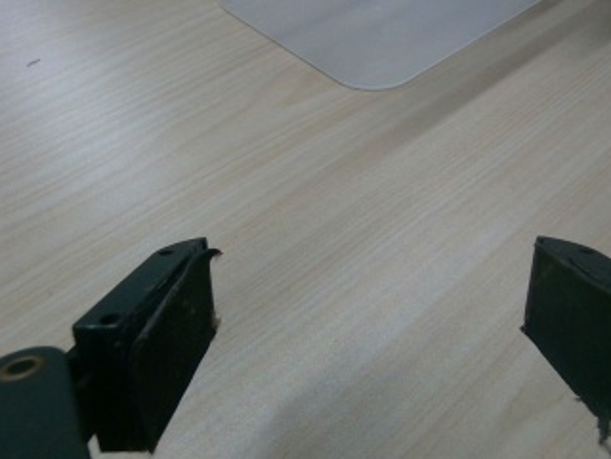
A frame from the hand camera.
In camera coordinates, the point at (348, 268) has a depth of 0.161 meters.
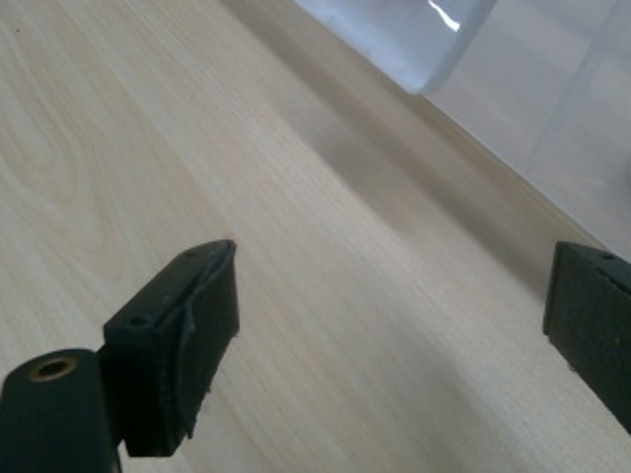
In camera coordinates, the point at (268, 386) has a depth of 0.148 meters.
